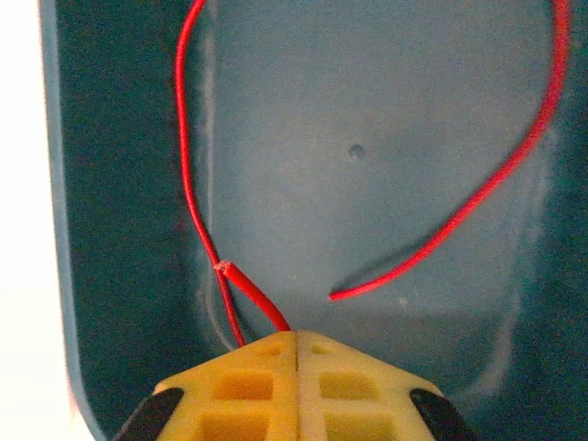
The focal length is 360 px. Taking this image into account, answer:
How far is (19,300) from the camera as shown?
0.21 meters

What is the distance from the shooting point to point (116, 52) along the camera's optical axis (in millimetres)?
116

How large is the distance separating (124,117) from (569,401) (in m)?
0.17

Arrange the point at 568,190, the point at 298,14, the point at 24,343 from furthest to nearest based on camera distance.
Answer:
the point at 24,343 > the point at 298,14 > the point at 568,190

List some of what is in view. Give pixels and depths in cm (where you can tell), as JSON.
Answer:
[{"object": "dark teal plastic tray", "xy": [386, 138], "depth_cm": 13.8}, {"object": "thin red wire", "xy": [186, 156]}]

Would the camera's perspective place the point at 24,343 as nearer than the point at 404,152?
No

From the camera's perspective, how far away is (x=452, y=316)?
5.58 inches

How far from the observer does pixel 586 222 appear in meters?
0.11

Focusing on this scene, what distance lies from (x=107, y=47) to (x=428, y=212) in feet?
0.41

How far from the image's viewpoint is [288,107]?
0.15 metres

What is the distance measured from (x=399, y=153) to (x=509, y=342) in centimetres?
8.3

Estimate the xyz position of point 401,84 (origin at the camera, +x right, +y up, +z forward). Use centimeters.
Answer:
(4.1, 5.1, 13.3)

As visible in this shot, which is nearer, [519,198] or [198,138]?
[519,198]

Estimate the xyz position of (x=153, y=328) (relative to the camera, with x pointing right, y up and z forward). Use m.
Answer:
(-0.057, -0.044, 0.147)

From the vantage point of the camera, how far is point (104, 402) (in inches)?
4.89

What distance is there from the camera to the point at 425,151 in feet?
0.44

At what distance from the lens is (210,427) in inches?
2.38

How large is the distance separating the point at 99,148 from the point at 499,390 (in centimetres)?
17.1
